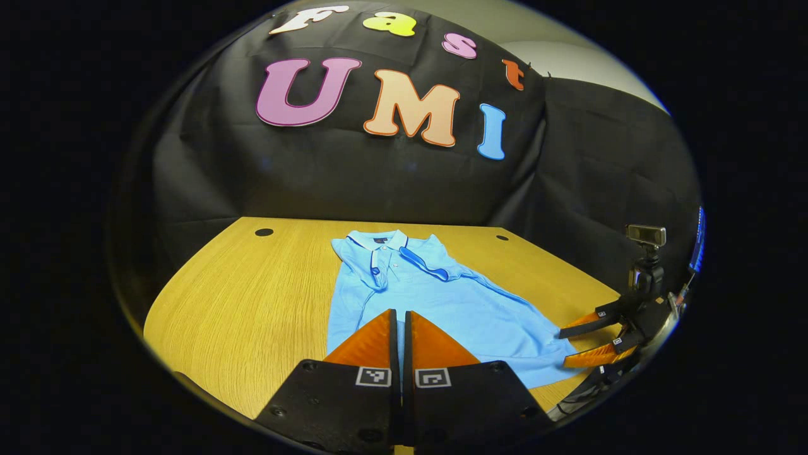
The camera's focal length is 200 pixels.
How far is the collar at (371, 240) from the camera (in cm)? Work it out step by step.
True span ~ 13.8 cm
Opposite edges: (351, 240), (408, 240)
Span in the image = 408 - 351 = 57 px
Distance from the camera = focal length * true span / span in the image = 200 * 13.8 / 57 = 48.4 cm
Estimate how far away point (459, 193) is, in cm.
72.2
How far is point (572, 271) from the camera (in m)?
0.443
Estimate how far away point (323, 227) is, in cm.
56.2
